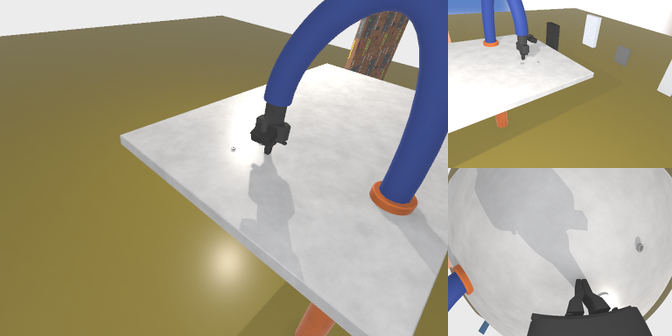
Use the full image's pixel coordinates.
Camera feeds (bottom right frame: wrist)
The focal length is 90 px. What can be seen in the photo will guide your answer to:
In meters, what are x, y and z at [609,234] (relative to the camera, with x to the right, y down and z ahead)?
(0.049, -0.017, 0.076)

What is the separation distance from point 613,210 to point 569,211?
4.4 cm

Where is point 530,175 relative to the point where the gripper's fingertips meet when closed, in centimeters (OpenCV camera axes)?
(-5.4, -11.5, -3.6)

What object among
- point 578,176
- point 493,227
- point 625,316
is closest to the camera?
point 625,316

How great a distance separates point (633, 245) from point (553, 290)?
114 mm

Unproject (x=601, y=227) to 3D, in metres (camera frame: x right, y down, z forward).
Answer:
(0.039, -0.023, 0.074)

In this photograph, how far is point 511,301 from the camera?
0.402 ft

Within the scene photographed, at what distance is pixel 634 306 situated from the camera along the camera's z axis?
0.386ft

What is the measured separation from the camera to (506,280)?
105mm

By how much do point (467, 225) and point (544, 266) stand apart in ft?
0.476

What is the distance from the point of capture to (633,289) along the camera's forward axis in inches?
3.91

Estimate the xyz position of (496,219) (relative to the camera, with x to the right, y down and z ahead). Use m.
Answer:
(-0.073, -0.037, 0.077)

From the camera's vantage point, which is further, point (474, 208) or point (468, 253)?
point (468, 253)

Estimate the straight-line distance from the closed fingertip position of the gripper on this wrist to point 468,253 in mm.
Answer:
196

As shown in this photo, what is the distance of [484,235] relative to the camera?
8.4cm

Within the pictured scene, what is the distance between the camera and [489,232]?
0.270ft

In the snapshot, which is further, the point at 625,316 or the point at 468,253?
the point at 468,253

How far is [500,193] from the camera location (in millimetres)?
66

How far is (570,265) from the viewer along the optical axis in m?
0.089

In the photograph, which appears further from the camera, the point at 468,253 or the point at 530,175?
the point at 468,253

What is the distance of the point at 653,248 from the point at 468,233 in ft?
0.944

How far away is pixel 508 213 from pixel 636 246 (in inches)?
5.89

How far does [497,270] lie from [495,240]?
0.150ft

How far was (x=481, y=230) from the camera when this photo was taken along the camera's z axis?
8.2 cm

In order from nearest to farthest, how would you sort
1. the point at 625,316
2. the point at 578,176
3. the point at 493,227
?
the point at 625,316, the point at 578,176, the point at 493,227

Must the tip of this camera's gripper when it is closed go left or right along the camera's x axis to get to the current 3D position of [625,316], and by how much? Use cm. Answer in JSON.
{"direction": "right", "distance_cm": 1.7}
